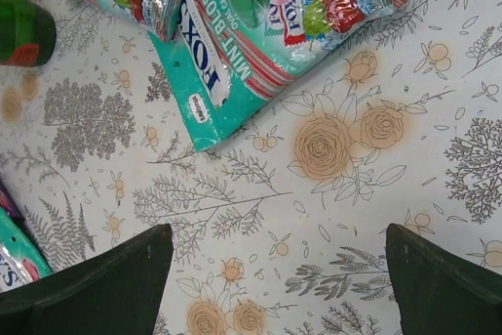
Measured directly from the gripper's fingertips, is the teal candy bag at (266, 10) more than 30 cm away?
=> no
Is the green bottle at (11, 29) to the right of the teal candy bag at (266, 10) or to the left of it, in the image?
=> left
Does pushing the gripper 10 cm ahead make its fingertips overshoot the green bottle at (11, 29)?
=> no
